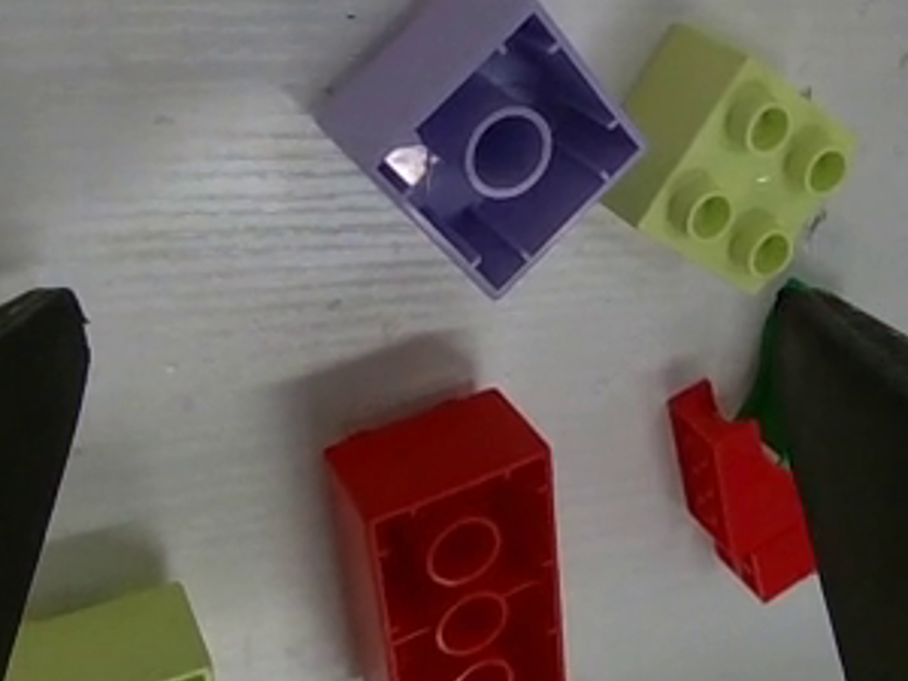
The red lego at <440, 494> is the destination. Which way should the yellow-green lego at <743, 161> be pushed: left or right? left
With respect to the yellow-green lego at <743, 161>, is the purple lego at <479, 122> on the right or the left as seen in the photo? left
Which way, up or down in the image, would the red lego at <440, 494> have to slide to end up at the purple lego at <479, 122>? up
